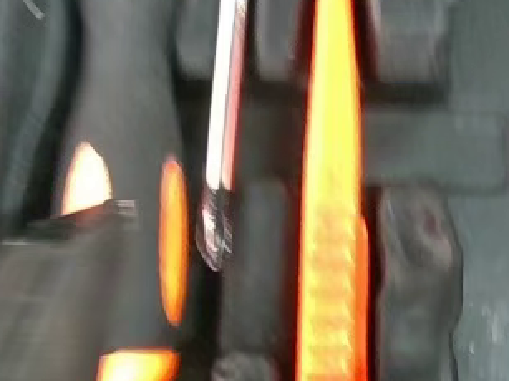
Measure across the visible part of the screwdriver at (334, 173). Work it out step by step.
Actual size: about 1.1 cm
Edge pixels: (303, 173), (361, 174)
Apparent size = sqrt((361 - 303)^2 + (174 - 173)^2) = 58 px
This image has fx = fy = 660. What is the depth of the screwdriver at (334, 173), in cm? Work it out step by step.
Distance from the camera = focal length * actual size / apparent size = 660 * 1.1 / 58 = 12.5 cm
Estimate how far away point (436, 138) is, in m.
0.143
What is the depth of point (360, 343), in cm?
11.4
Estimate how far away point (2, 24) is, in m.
0.124
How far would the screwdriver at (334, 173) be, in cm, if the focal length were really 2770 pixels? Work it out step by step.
Distance from the camera = focal length * actual size / apparent size = 2770 * 1.1 / 58 = 52.5 cm
